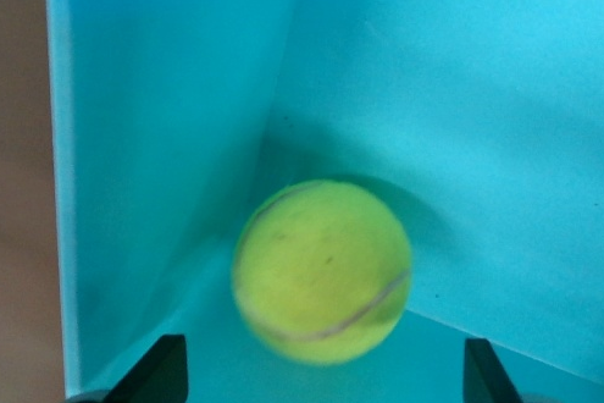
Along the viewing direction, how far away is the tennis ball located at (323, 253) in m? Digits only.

0.164

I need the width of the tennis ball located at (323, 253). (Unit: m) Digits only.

0.066

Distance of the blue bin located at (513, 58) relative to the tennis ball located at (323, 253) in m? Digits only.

0.094

